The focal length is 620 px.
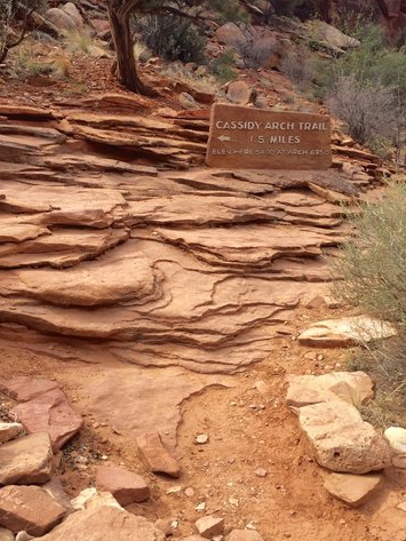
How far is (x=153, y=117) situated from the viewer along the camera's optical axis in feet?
30.2

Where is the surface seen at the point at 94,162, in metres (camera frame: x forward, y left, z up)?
(6.84, 1.21, 1.19)

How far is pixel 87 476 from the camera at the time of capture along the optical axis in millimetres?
2956

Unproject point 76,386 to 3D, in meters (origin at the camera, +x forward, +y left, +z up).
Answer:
(3.78, 0.78, -0.71)

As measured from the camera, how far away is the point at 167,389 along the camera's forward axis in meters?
3.91

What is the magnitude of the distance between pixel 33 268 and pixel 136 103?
5.65m

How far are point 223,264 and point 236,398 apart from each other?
171cm

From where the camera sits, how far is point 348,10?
28.0 meters

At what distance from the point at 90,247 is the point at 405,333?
7.98 feet

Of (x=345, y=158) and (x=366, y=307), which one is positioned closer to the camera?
(x=366, y=307)

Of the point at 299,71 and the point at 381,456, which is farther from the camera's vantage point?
the point at 299,71

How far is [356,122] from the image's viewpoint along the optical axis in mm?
13270

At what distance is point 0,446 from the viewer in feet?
9.16

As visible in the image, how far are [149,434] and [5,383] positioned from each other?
0.90 metres

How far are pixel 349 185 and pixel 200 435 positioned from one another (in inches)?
222

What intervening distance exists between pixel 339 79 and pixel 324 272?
1166 cm

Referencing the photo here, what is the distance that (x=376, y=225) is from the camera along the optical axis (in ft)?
15.8

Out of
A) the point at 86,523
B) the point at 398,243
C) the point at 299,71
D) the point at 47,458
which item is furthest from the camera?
the point at 299,71

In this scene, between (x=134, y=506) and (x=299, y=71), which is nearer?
(x=134, y=506)

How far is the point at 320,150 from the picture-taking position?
344 inches

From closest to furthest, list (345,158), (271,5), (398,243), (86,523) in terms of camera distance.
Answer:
(86,523)
(398,243)
(345,158)
(271,5)

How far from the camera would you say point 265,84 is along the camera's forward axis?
56.5 ft

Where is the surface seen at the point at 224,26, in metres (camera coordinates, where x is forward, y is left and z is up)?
(20.71, -0.73, 8.17)
